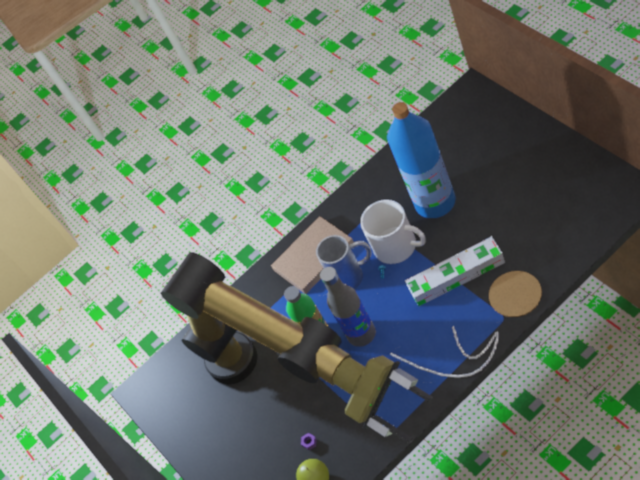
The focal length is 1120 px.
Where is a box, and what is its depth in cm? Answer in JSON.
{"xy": [455, 271], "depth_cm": 222.4}
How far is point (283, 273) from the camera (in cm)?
236.8
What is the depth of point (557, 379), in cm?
276.7
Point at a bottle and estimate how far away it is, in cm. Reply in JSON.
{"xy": [348, 309], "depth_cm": 212.7}
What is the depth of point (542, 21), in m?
3.428
